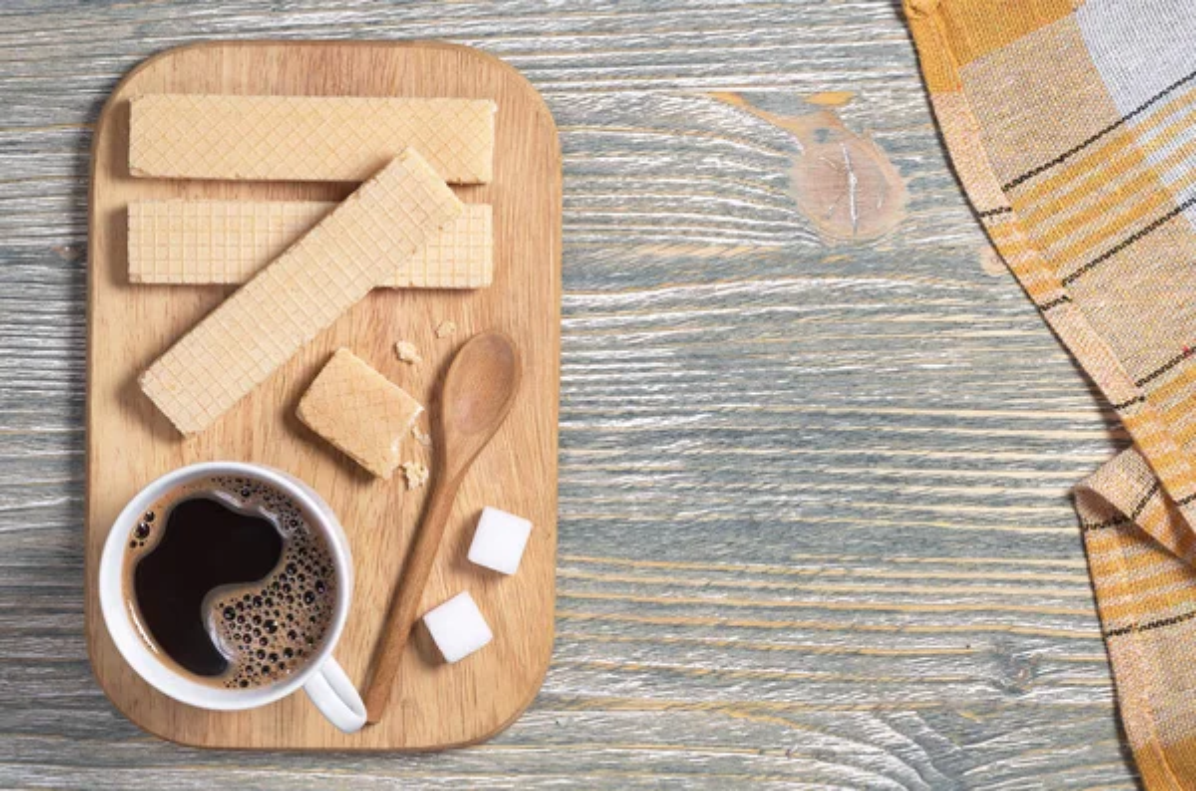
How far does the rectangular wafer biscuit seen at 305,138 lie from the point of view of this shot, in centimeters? 58.3 cm
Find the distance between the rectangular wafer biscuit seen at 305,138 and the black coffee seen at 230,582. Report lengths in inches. 5.8 in
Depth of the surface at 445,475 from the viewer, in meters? 0.583 m
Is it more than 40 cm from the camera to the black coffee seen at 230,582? Yes
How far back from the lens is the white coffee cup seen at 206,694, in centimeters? 54.5 cm
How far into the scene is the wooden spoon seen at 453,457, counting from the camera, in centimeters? 58.3 cm
